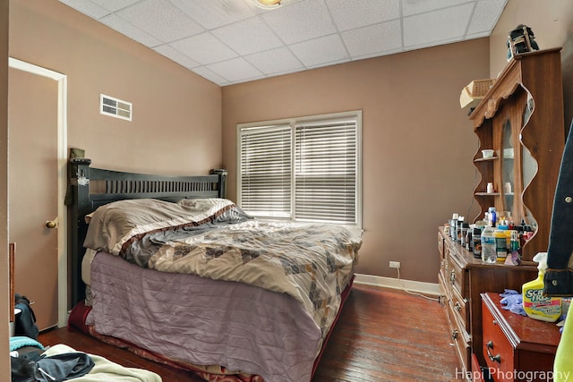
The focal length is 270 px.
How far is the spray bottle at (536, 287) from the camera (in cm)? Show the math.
Opposite edges: (543, 252), (543, 321)
Real span ≈ 26.7 cm
Span in pixels = 321 − 252 = 69 px
Distance = focal length × real span / span in pixels = 270 × 26.7 / 69 = 104.5 cm
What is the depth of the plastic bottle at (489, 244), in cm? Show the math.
Opposite edges: (488, 226), (489, 263)
Real span ≈ 20.4 cm
Span in pixels = √((489 − 488)² + (263 − 226)²) = 37 px
Distance = focal length × real span / span in pixels = 270 × 20.4 / 37 = 148.9 cm
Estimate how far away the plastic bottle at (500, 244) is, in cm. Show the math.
Opposite edges: (499, 229), (502, 262)
Real span ≈ 17.9 cm
Span in pixels = √((502 − 499)² + (262 − 229)²) = 33 px
Distance = focal length × real span / span in pixels = 270 × 17.9 / 33 = 146.5 cm
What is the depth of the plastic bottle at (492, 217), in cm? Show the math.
Opposite edges: (491, 206), (491, 227)
Real span ≈ 14.4 cm
Span in pixels = 227 − 206 = 21 px
Distance = focal length × real span / span in pixels = 270 × 14.4 / 21 = 185.1 cm
